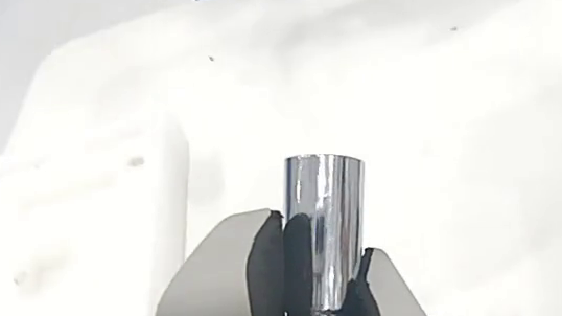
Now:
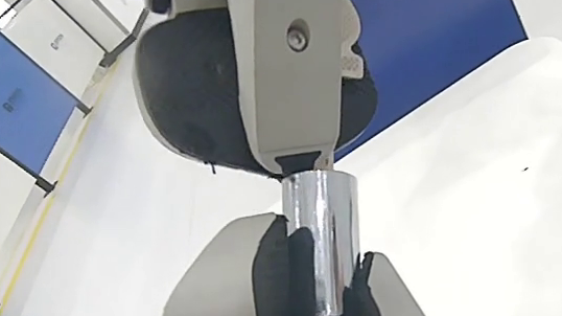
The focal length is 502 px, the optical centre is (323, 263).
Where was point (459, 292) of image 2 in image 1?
[364, 120]
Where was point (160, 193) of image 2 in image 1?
[32, 2]
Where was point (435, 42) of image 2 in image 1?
out of view
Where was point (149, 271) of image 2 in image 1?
[0, 85]
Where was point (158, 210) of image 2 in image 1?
[25, 21]
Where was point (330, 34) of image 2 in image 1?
moved
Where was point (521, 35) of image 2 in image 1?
out of view
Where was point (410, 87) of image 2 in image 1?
out of view
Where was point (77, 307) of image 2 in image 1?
out of view
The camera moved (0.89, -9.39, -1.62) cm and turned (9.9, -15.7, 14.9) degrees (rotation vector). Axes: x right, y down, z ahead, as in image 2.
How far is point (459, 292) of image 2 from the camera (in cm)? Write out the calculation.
Same point in image 1: (364, 120)
Lens distortion: small
Corrected for the turn = (364, 120) rotated by (-9.9, 15.7, -14.9) degrees = (475, 181)
Shift in y = 181 - 292 = -111 px
Pixels from centre = 181 - 263 = -82 px
Depth = (focal length × move down - pixels from centre × move ahead) / shift = (502 × (-9.39) - (-82) × (-1.62)) / (-111) = (-4713.78 - 132.84) / (-111) = -4846.62 / (-111) = 43.7 cm
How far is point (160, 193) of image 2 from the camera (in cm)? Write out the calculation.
Same point in image 1: (32, 2)
Lens distortion: too large to triangulate
Depth by eye ≈ 269.3 cm
